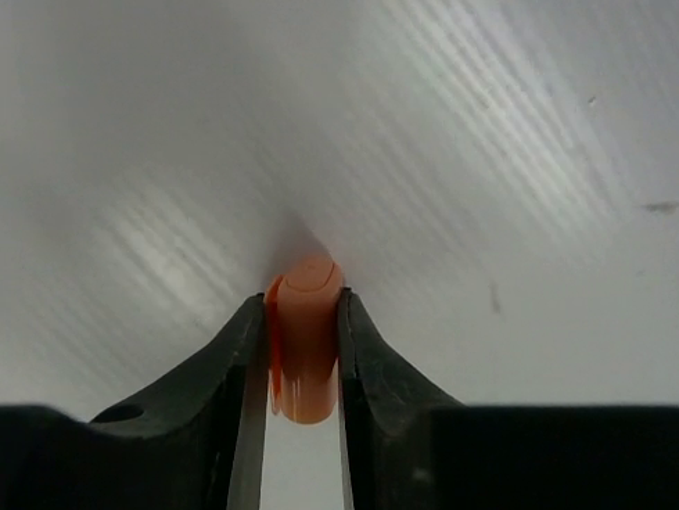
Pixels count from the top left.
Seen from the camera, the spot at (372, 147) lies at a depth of 5.6 in.
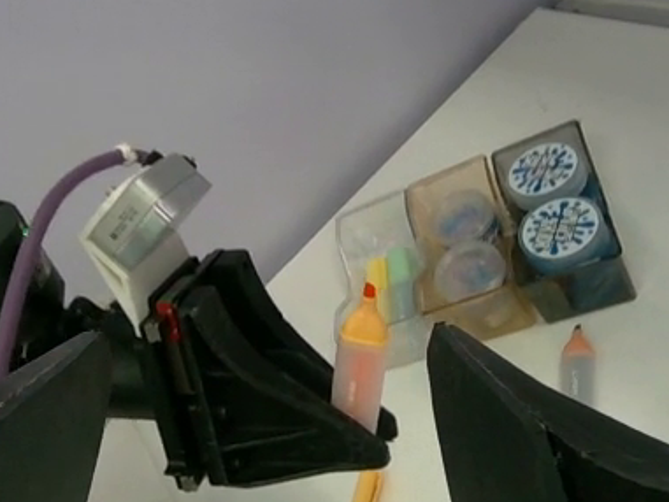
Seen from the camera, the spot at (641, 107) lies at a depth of 26.5 in.
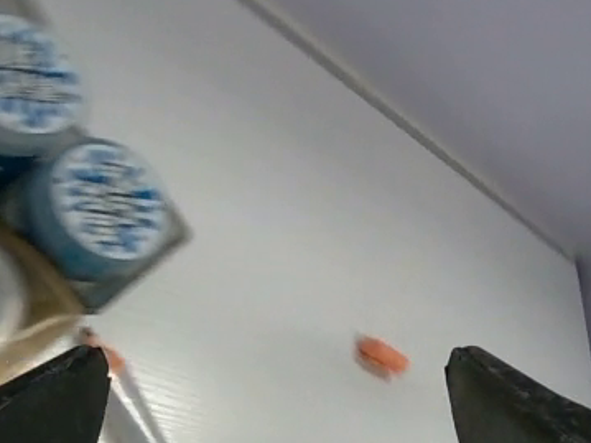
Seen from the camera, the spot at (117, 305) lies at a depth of 14.6 in.
